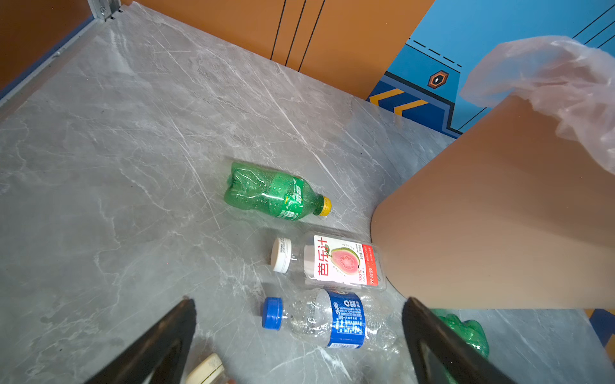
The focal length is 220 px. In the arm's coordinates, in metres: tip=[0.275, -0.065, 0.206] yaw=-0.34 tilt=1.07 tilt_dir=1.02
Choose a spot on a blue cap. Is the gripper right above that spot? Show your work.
Blue cap: at (273, 313)
Where the gripper would land: (234, 327)
Gap right in the picture ≈ 0.033 m
Gap up in the picture ≈ 0.011 m
Picture right, in the arm's axes = (cos(yaw), sin(yaw)) = (cos(-0.34), sin(-0.34)) = (0.943, -0.333)
Picture up, in the arm's axes = (-sin(yaw), cos(yaw)) = (0.333, 0.943)
Move = gap right × picture right + gap up × picture up = 0.033 × (0.943, -0.333) + 0.011 × (0.333, 0.943) = (0.035, -0.001) m
Target = tip + move = (0.275, -0.065) + (0.035, -0.001) = (0.310, -0.066) m
Distance to move = √(0.035² + (-0.001)²) = 0.035 m
Lined up (within 0.02 m)? 0.035 ≥ 0.02, so no
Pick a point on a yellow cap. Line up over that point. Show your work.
Yellow cap: at (327, 207)
Where the gripper would land: (234, 327)
Gap right in the picture ≈ 0.114 m
Gap up in the picture ≈ 0.151 m
Picture right, in the arm's axes = (cos(yaw), sin(yaw)) = (cos(-0.34), sin(-0.34)) = (0.943, -0.333)
Picture up, in the arm's axes = (-sin(yaw), cos(yaw)) = (0.333, 0.943)
Move = gap right × picture right + gap up × picture up = 0.114 × (0.943, -0.333) + 0.151 × (0.333, 0.943) = (0.158, 0.104) m
Target = tip + move = (0.275, -0.065) + (0.158, 0.104) = (0.433, 0.039) m
Distance to move = √(0.158² + 0.104²) = 0.189 m
Lined up before the move (within 0.02 m)? 0.189 ≥ 0.02, so no
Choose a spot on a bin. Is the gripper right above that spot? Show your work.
Bin: at (499, 216)
Where the gripper would land: (234, 327)
Gap right in the picture ≈ 0.207 m
Gap up in the picture ≈ 0.080 m
Picture right, in the arm's axes = (cos(yaw), sin(yaw)) = (cos(-0.34), sin(-0.34)) = (0.943, -0.333)
Picture up, in the arm's axes = (-sin(yaw), cos(yaw)) = (0.333, 0.943)
Move = gap right × picture right + gap up × picture up = 0.207 × (0.943, -0.333) + 0.080 × (0.333, 0.943) = (0.222, 0.007) m
Target = tip + move = (0.275, -0.065) + (0.222, 0.007) = (0.497, -0.058) m
Distance to move = √(0.222² + 0.007²) = 0.222 m
Lined up (within 0.02 m)? 0.222 ≥ 0.02, so no
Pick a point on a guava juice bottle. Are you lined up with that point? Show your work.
Guava juice bottle: at (340, 262)
Where the gripper would land: (234, 327)
Gap right in the picture ≈ 0.116 m
Gap up in the picture ≈ 0.065 m
Picture right, in the arm's axes = (cos(yaw), sin(yaw)) = (cos(-0.34), sin(-0.34)) = (0.943, -0.333)
Picture up, in the arm's axes = (-sin(yaw), cos(yaw)) = (0.333, 0.943)
Move = gap right × picture right + gap up × picture up = 0.116 × (0.943, -0.333) + 0.065 × (0.333, 0.943) = (0.131, 0.023) m
Target = tip + move = (0.275, -0.065) + (0.131, 0.023) = (0.406, -0.042) m
Distance to move = √(0.131² + 0.023²) = 0.133 m
Lined up (within 0.02 m)? 0.133 ≥ 0.02, so no
